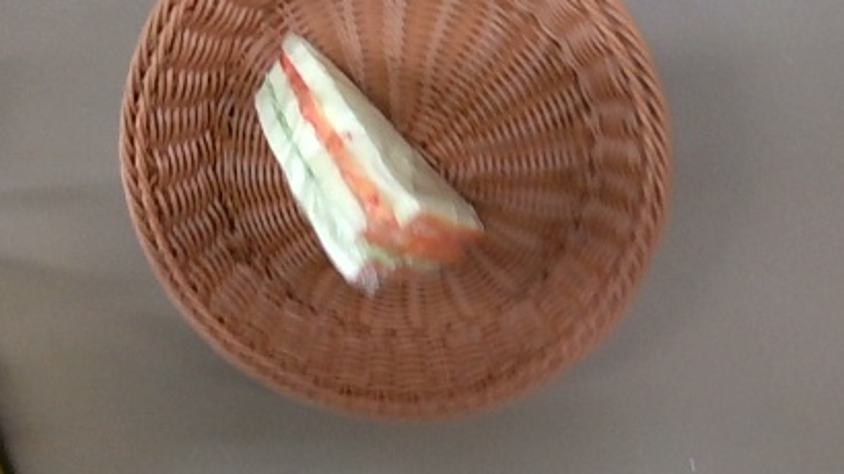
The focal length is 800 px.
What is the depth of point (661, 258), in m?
0.492
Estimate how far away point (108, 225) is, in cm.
50.2
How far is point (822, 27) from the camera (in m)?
0.433
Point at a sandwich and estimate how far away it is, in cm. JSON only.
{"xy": [363, 178], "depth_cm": 37.1}
